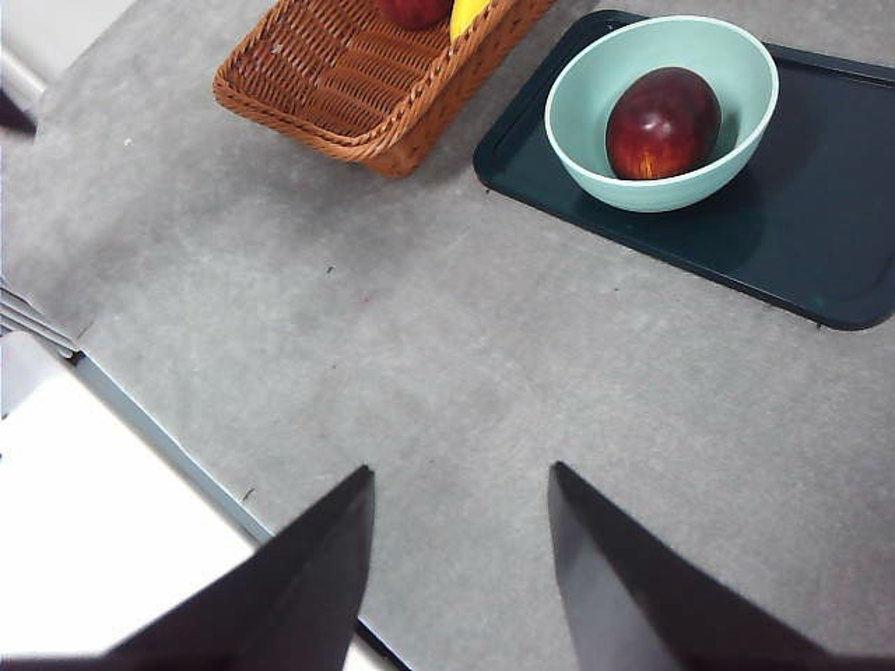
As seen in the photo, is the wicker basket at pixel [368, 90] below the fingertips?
no
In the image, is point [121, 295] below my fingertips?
no
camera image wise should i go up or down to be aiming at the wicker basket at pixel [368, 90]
up
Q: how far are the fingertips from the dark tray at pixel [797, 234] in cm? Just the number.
29.2
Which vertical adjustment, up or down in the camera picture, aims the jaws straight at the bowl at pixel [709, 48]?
up
